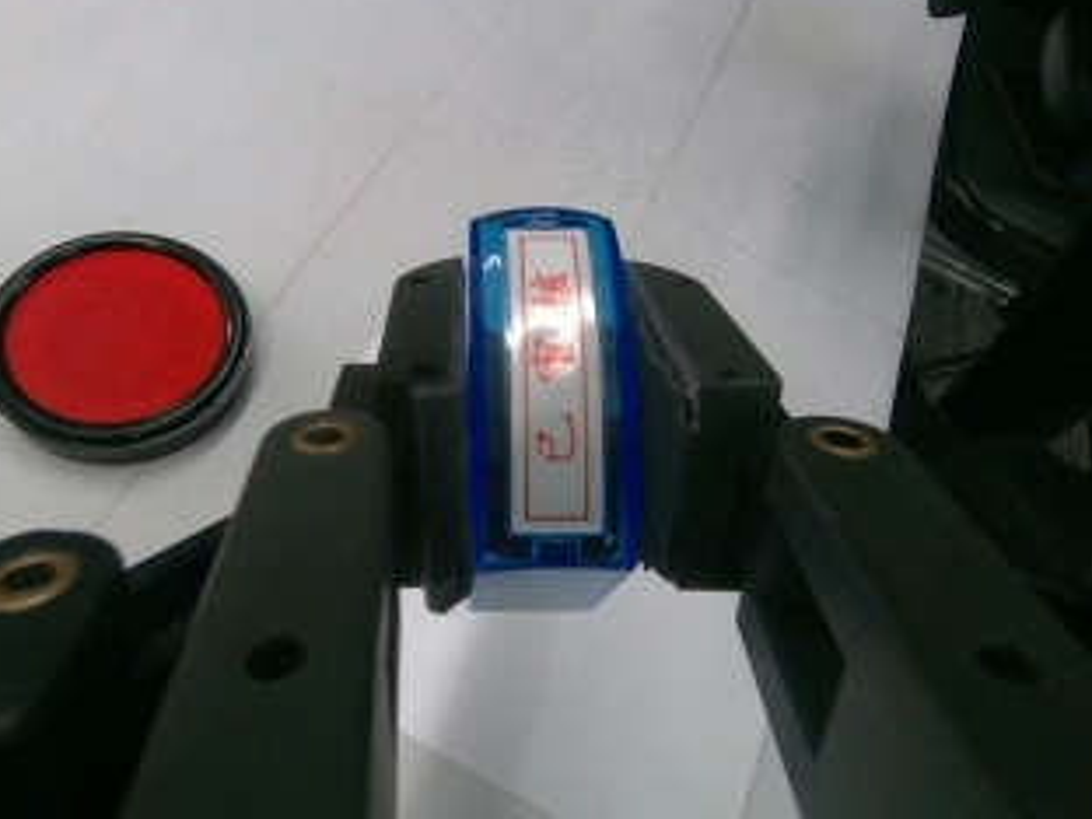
how wide the red disc at (117,327) is (meters)?
0.056 metres
